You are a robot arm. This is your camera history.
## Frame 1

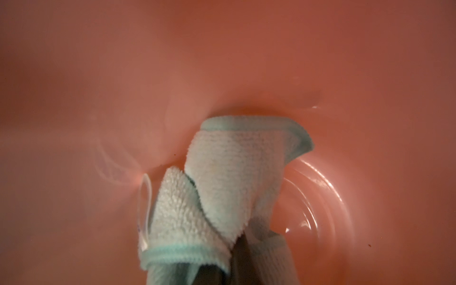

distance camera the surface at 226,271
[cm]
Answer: 6.1 cm
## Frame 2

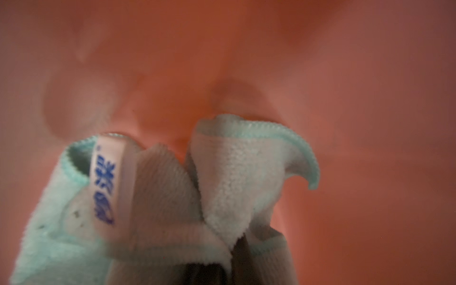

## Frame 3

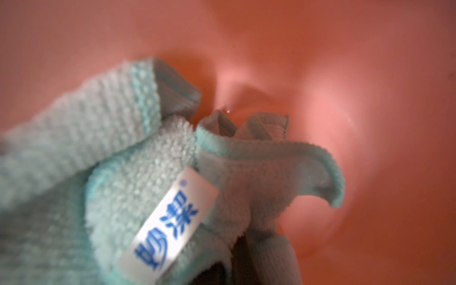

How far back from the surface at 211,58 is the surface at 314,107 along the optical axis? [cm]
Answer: 2.2 cm
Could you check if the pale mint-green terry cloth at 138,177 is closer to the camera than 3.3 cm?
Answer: no
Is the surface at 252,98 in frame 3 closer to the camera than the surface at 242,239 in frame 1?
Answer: no
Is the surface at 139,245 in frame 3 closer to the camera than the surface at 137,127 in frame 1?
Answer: yes
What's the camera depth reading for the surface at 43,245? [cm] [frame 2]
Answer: 6.8 cm
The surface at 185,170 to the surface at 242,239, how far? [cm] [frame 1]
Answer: 3.8 cm
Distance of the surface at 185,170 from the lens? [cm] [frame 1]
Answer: 7.6 cm
